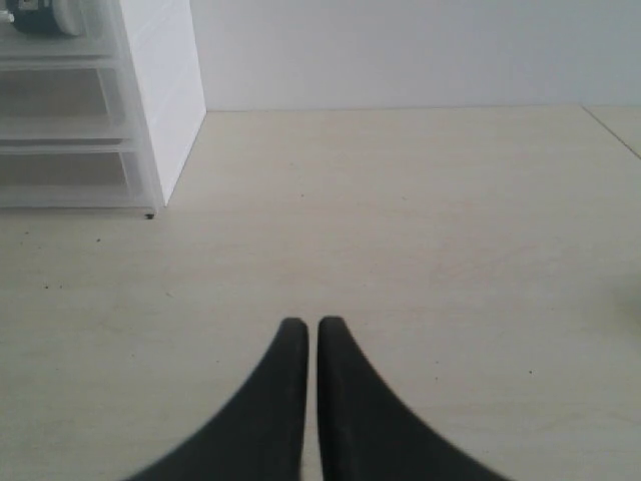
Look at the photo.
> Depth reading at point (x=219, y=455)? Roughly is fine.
64mm
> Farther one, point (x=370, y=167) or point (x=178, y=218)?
point (x=370, y=167)
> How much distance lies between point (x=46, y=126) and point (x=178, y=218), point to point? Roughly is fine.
137mm
